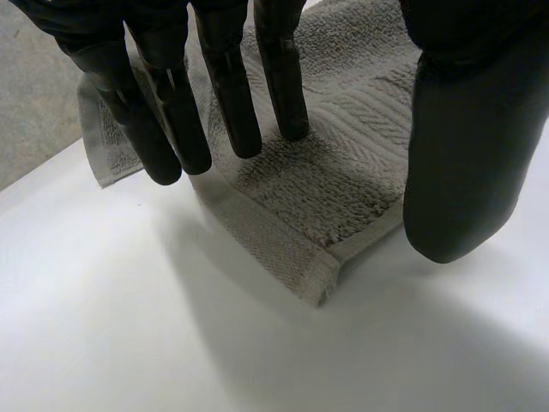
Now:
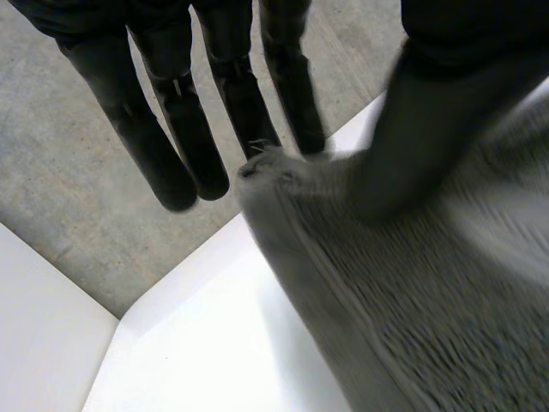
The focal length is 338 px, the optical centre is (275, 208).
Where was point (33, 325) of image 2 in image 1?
out of view
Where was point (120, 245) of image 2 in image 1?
out of view
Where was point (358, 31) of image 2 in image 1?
out of view
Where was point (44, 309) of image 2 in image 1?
out of view
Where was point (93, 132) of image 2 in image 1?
out of view
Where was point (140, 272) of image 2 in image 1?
out of view
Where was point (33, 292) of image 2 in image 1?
out of view
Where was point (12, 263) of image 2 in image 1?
out of view
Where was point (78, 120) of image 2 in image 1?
out of view
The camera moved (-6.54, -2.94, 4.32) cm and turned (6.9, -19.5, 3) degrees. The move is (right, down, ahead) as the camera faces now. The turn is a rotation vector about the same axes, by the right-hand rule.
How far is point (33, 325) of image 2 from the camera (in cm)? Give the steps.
In image 1: out of view, so can't triangulate
Estimated depth ≈ 41.0 cm
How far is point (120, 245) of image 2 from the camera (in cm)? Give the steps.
In image 1: out of view, so can't triangulate
Estimated depth ≈ 54.6 cm
